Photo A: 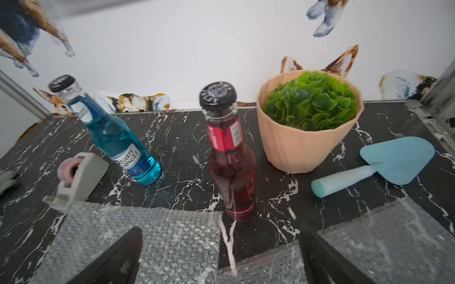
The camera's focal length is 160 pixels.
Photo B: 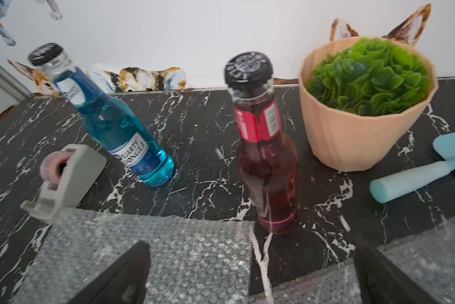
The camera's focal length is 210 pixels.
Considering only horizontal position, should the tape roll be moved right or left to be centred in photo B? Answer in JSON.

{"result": "right"}

